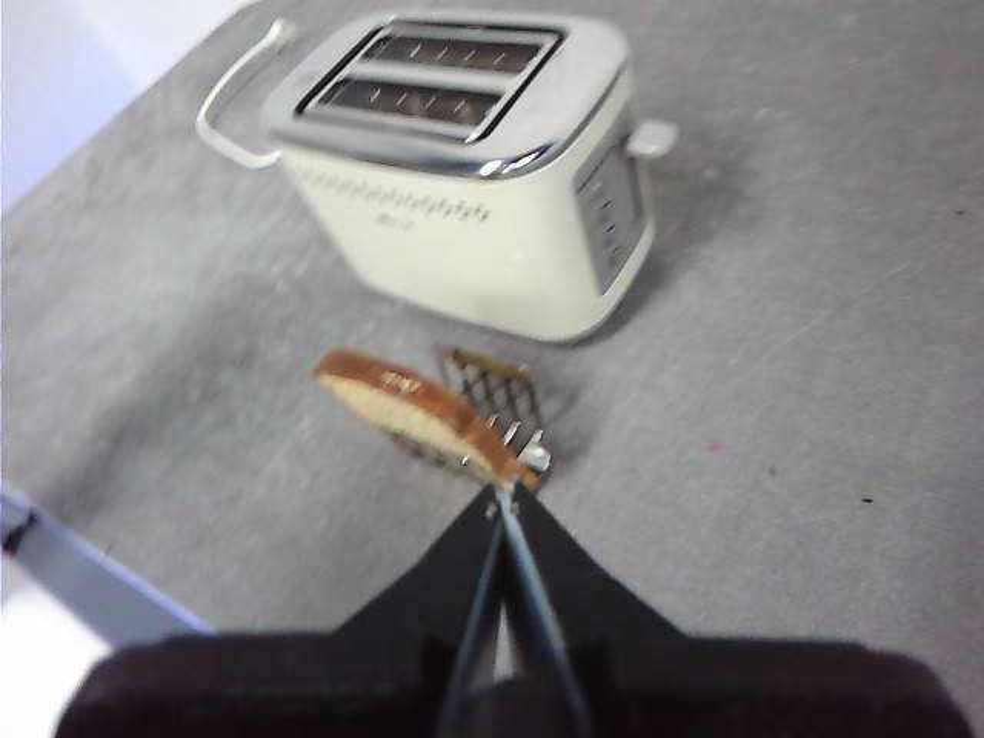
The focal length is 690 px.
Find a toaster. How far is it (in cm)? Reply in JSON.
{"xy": [463, 146], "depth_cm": 39.8}
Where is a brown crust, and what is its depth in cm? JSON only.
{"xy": [354, 365], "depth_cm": 36.6}
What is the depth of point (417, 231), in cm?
46.7
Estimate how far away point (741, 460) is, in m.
0.435
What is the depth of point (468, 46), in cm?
46.8
